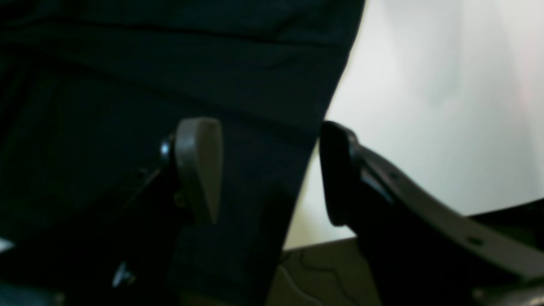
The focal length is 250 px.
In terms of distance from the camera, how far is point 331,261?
6.16 inches

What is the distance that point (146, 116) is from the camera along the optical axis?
6.11 inches

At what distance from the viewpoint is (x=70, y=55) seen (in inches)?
5.93

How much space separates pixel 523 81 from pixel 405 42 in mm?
129

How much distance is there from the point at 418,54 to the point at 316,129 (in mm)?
120

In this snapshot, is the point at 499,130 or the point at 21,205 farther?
the point at 499,130

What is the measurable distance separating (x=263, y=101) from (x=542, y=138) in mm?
259

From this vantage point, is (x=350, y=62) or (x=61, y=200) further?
(x=350, y=62)

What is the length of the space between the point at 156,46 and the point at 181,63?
0.02 meters

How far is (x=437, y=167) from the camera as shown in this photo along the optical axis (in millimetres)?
196

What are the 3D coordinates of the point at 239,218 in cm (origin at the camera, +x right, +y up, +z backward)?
(-2.0, -4.0, -15.2)

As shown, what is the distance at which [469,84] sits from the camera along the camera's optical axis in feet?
0.72

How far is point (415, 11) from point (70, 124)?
0.922ft

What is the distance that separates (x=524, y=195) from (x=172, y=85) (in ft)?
0.96

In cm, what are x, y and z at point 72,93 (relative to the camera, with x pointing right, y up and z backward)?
(-12.0, 3.6, -14.7)

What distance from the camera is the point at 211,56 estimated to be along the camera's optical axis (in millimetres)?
172

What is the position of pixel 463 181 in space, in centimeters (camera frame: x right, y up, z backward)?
(15.3, -2.3, -19.8)

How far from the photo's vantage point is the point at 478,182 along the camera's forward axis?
20.1 centimetres

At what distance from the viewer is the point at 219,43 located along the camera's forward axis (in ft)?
0.58

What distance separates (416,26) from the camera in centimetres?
21.9

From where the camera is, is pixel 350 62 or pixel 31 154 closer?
pixel 31 154
